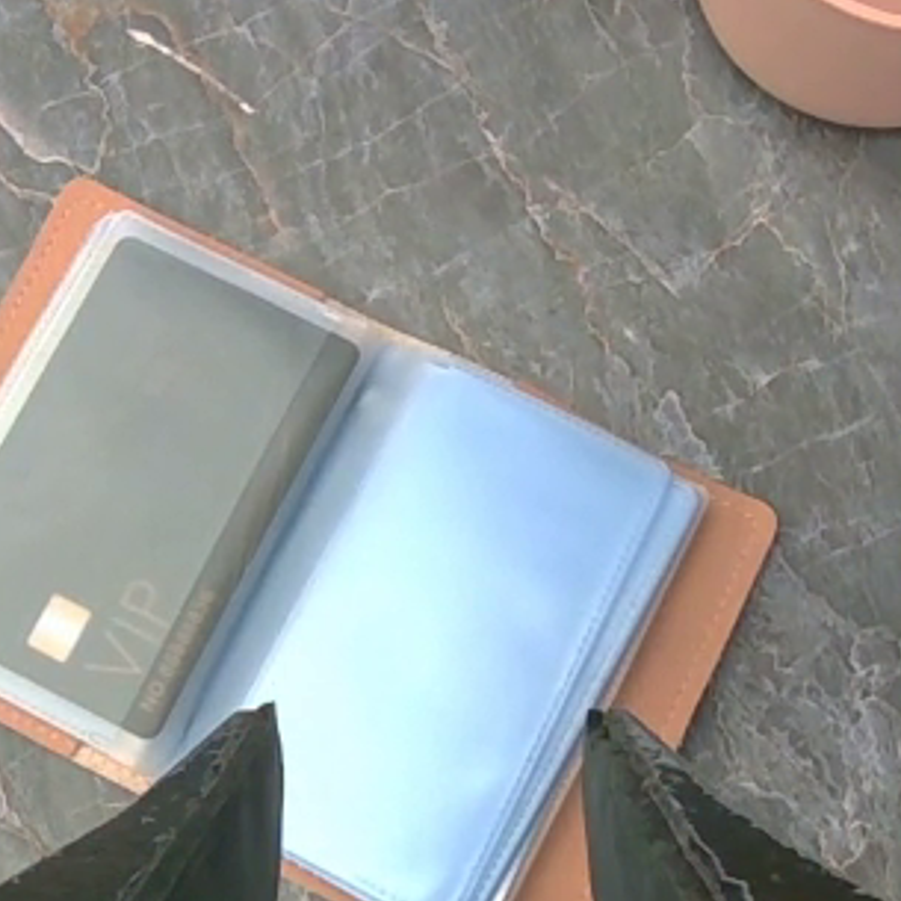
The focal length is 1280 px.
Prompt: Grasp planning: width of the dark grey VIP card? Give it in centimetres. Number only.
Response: 5.4

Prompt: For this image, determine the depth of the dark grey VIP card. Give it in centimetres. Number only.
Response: 24.0

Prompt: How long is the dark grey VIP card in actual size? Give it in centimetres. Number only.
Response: 8.4

